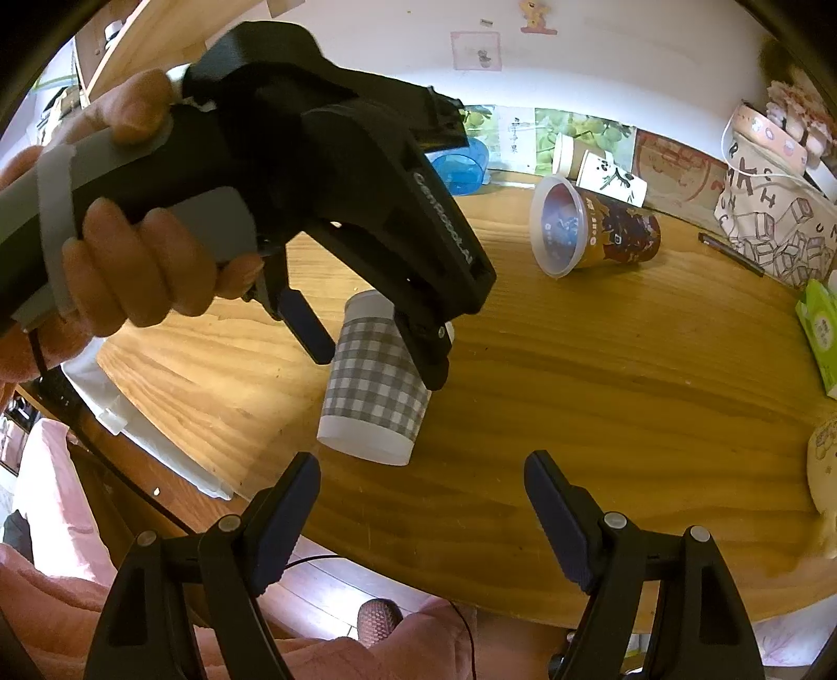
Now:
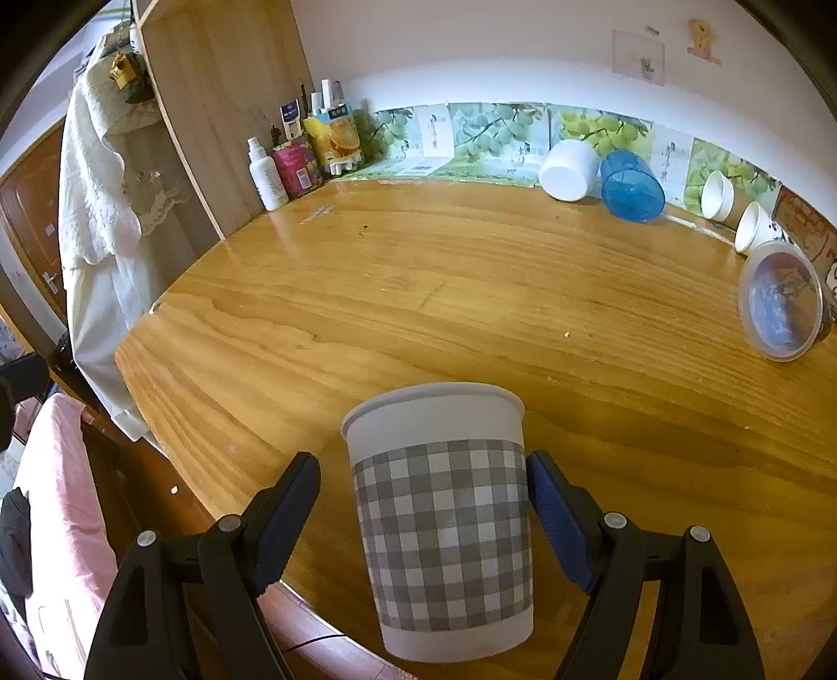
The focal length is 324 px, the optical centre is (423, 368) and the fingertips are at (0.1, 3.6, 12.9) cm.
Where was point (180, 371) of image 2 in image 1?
[162, 364]
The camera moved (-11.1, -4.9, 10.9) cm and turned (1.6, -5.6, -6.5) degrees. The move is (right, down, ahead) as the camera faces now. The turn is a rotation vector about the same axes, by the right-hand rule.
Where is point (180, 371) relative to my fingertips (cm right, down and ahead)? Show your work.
Match in image 1: (162, 364)
Lens distortion: too large to triangulate
Estimated depth ≈ 23.6 cm
Right of the camera ≈ -22.3 cm
Down from the camera ≈ 0.2 cm
Offset = (right, down, depth) − fingertips = (-22.3, 0.2, 23.6) − (0.1, 3.6, 12.9) = (-22.4, -3.4, 10.7) cm
Is that point where the fingertips would close? no
